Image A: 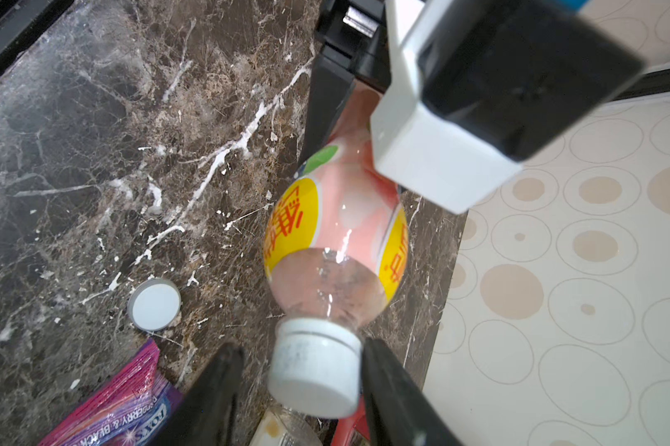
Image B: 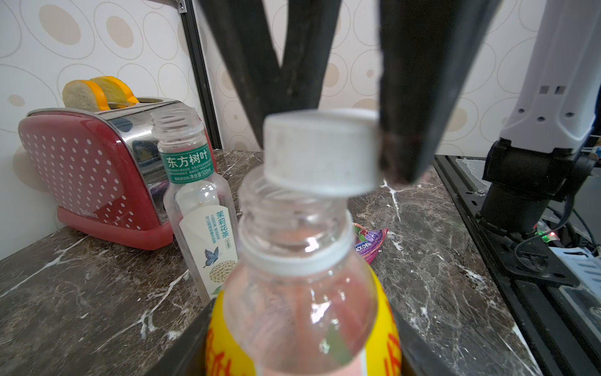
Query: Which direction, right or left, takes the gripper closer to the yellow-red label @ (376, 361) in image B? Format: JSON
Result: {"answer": "right"}
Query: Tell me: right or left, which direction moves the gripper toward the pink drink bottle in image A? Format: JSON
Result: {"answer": "right"}
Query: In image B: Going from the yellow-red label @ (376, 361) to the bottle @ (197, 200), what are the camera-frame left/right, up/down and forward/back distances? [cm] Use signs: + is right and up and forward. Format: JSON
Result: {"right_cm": -11.4, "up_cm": 3.3, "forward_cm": 13.5}
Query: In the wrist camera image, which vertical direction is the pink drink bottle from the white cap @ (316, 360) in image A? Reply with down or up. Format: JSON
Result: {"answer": "up"}
